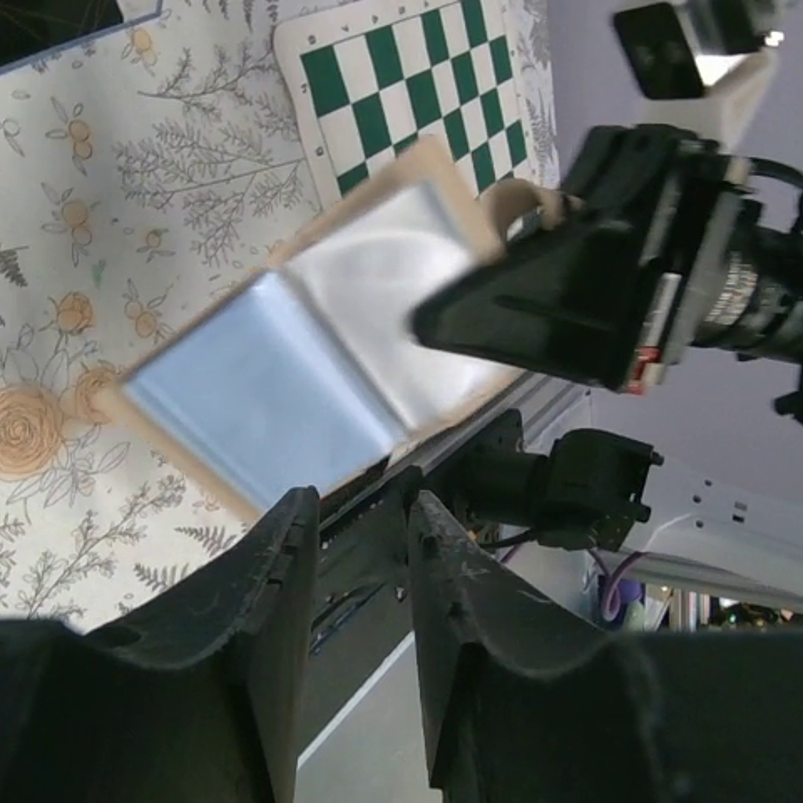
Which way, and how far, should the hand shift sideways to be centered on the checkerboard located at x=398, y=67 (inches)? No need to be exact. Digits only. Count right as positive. +1
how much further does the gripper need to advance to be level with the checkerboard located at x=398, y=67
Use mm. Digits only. 436
